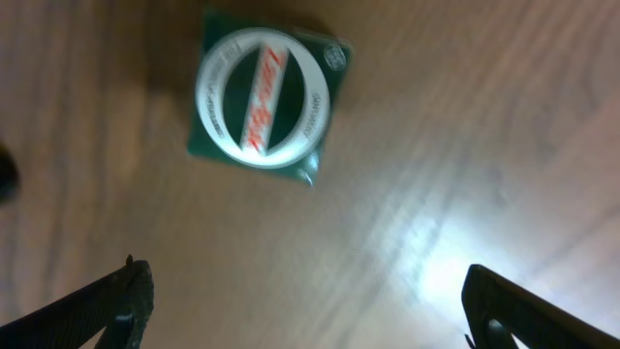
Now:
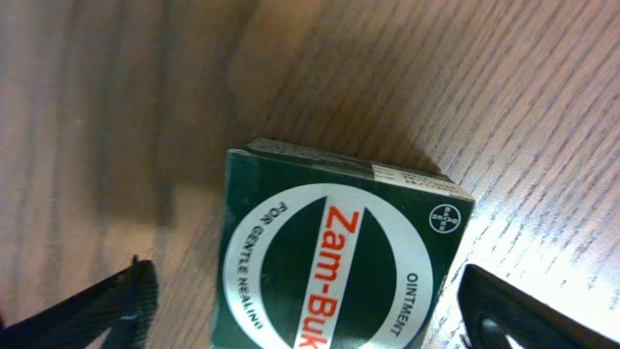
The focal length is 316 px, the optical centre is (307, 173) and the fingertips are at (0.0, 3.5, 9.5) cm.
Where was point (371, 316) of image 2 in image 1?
[290, 118]
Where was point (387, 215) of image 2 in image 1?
[301, 54]
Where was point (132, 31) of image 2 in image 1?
out of view
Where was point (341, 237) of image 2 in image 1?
[274, 71]
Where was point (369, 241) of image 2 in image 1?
[291, 73]
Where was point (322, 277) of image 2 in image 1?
[262, 97]
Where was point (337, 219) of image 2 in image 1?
[271, 56]
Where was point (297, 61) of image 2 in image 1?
out of view
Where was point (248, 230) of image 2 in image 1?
[215, 61]
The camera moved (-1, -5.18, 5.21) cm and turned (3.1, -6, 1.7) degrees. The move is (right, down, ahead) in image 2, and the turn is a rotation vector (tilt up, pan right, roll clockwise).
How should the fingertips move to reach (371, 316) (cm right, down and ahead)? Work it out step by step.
In image 1: (290, 118)
Lens distortion: small
Corrected for the turn = (290, 118) rotated by (-3.1, 6, -1.7) degrees = (322, 136)
Parallax in y = 136 − 316 = -180 px
Pixels from centre = 136 − 173 = -37 px
Depth = (focal length × move down − pixels from centre × move ahead) ÷ parallax = (316 × (-5.18) − (-37) × 5.21) ÷ (-180) = (-1636.88 − (-192.77)) ÷ (-180) = -1444.11 ÷ (-180) = 8.0 cm
Right of the camera = (x − centre x) × depth ÷ focal length = (371 − 307) × 8.0 ÷ 316 = 1.6 cm
Down from the camera = (y − centre y) × depth ÷ focal length = (316 − 173) × 8.0 ÷ 316 = 3.6 cm
Offset = (right, down, depth) − fingertips = (1.6, 3.6, 8.0) − (0.0, 3.5, 9.5) = (1.6, 0.1, -1.5) cm
Would closing now pinch that exact spot? yes
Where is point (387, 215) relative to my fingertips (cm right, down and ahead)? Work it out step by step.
In image 1: (301, 54)
Lens distortion: small
Corrected for the turn = (301, 54) rotated by (-3.1, 6, -1.7) degrees = (331, 73)
Parallax in y = 73 − 215 = -142 px
Pixels from centre = 73 − 173 = -100 px
Depth = (focal length × move down − pixels from centre × move ahead) ÷ parallax = (316 × (-5.18) − (-100) × 5.21) ÷ (-142) = (-1636.88 − (-521)) ÷ (-142) = -1115.88 ÷ (-142) = 7.9 cm
Right of the camera = (x − centre x) × depth ÷ focal length = (387 − 307) × 7.9 ÷ 316 = 2.0 cm
Down from the camera = (y − centre y) × depth ÷ focal length = (215 − 173) × 7.9 ÷ 316 = 1.1 cm
Offset = (right, down, depth) − fingertips = (2.0, 1.1, 7.9) − (0.0, 3.5, 9.5) = (2.0, -2.4, -1.6) cm
Would closing now pinch that exact spot? no
